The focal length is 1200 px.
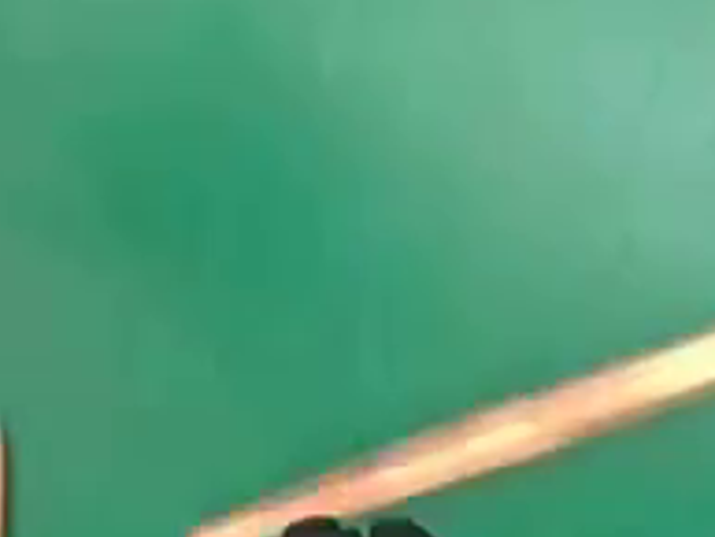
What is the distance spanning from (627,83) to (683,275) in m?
0.04

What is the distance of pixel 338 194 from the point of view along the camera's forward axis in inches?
10.12

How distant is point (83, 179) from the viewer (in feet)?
0.91

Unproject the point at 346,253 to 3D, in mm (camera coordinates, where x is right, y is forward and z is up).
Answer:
(-3, 255, 3)

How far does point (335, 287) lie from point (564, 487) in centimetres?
6.2

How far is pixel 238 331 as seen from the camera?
0.26 meters

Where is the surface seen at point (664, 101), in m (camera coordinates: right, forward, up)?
(0.058, 0.239, 0.031)

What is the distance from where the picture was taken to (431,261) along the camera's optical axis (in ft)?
0.82

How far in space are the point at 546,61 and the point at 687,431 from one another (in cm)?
7.8

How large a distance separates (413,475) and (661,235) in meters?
0.07

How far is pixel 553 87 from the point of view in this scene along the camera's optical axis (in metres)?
0.25

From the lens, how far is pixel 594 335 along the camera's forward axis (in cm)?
23.7

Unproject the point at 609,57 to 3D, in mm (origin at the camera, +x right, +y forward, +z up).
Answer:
(48, 244, 40)

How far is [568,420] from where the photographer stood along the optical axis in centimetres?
23.6

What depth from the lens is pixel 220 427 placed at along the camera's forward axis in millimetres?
258

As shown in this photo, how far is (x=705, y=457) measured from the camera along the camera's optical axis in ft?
0.74

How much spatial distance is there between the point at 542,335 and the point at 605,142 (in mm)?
39
